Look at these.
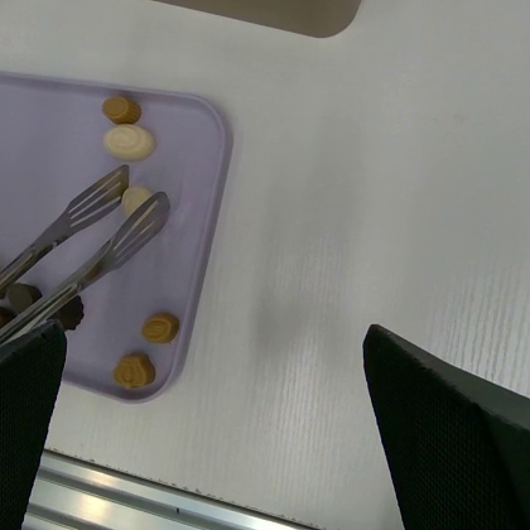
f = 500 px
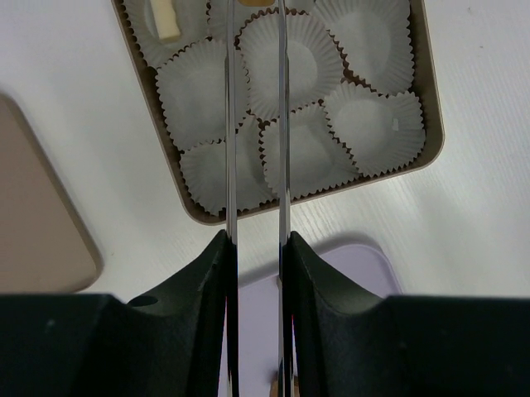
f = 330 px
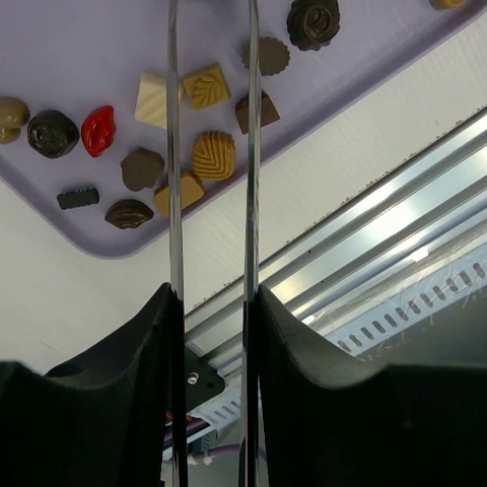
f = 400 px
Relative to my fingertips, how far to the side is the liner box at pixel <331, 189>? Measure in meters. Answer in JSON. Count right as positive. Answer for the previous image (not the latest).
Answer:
{"right_m": 0.053}
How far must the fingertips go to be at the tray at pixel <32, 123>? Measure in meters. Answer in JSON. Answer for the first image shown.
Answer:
{"value_m": 0.312}
